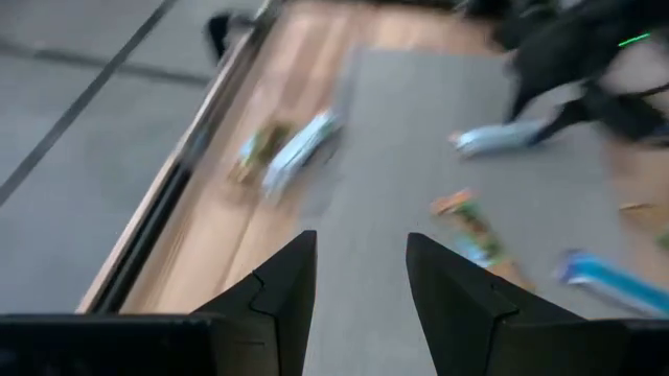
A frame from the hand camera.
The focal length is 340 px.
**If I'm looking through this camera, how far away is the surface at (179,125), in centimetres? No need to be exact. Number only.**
163

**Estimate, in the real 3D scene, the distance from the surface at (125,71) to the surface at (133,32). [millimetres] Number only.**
366

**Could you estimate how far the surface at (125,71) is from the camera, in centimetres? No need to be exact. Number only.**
186

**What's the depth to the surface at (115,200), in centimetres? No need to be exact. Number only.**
142

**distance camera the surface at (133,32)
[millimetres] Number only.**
2046

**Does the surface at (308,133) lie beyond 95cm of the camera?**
No

